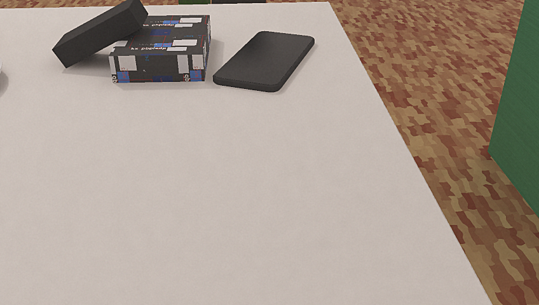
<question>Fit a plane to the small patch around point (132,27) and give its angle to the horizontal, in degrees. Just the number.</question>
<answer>90</answer>
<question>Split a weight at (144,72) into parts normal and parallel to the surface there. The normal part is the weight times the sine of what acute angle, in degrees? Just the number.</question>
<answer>0</answer>
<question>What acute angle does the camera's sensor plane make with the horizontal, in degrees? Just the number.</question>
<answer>58</answer>
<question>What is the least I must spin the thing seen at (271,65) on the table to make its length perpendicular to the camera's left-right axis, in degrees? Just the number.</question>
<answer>19</answer>
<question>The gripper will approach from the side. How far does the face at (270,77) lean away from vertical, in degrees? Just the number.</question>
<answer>90</answer>
